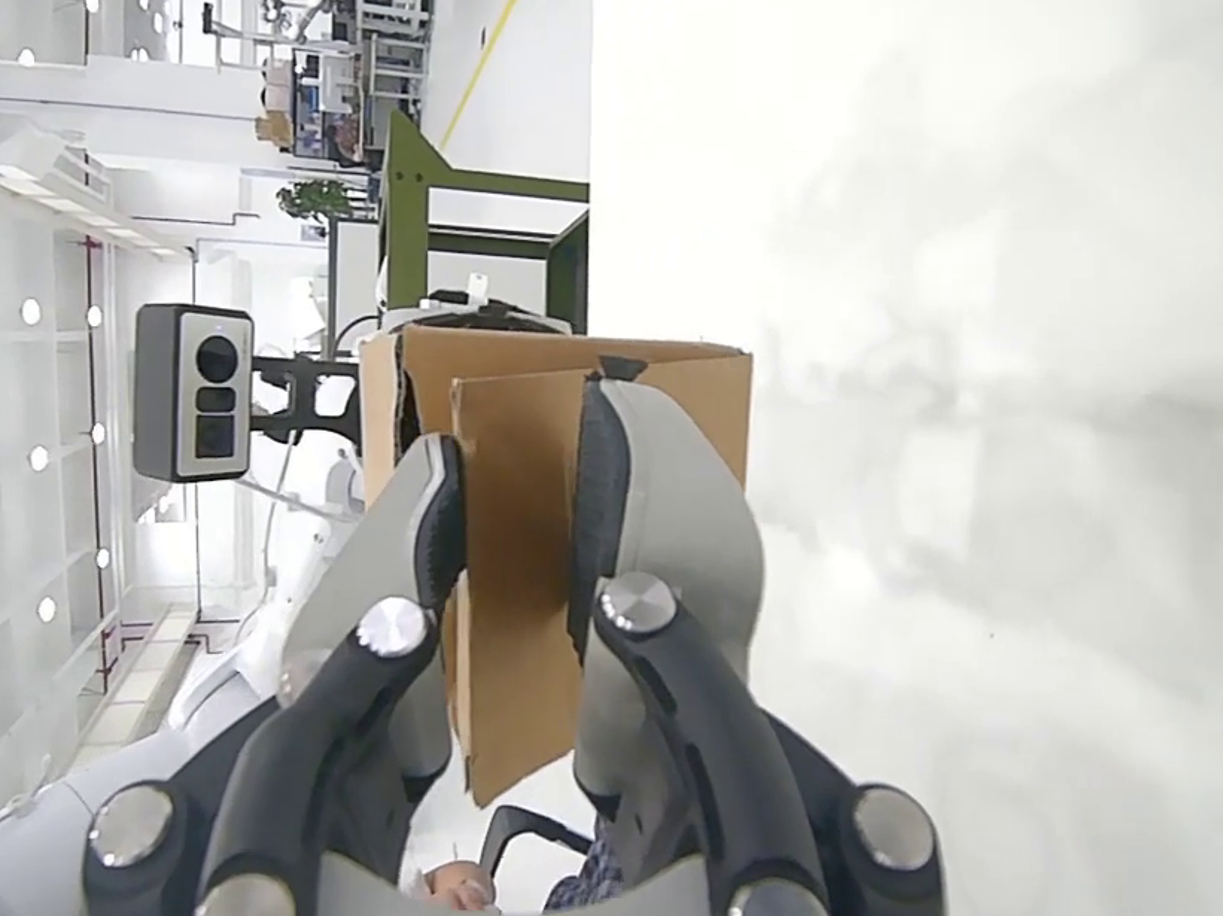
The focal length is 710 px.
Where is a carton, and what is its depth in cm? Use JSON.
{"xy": [507, 395], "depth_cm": 12.6}
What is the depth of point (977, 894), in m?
0.274
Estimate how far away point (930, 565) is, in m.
0.296
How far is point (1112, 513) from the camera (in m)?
0.220
